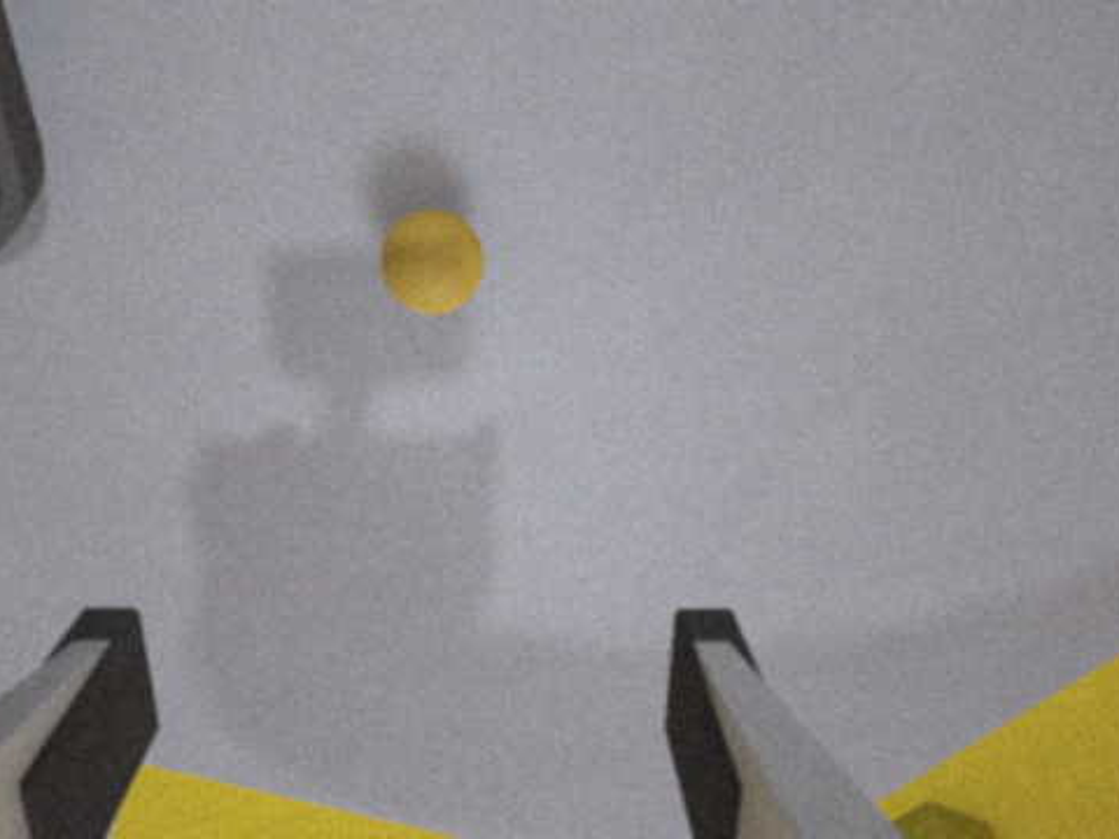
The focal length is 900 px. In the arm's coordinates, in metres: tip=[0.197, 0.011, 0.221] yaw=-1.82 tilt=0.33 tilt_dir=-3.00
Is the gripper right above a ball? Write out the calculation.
Ball: at (432, 262)
Spot straight below the gripper: (366, 45)
Offset right in the image: about 0.017 m
Offset up in the image: about -0.062 m
Image right, in the arm's axes = (cos(yaw), sin(yaw)) = (cos(-1.82), sin(-1.82)) = (-0.247, -0.969)
Image up, in the arm's axes = (-sin(yaw), cos(yaw)) = (0.969, -0.247)
Move = offset right * image right + offset up * image up = 0.017 * (-0.247, -0.969) + (-0.062) * (0.969, -0.247) = (-0.064, -0.001) m
Goal = tip + move = (0.197, 0.011) + (-0.064, -0.001) = (0.133, 0.010) m
Distance to move = sqrt((-0.064)^2 + (-0.001)^2) = 0.064 m
Lined up (within 0.02 m)? 0.064 >= 0.02, so no
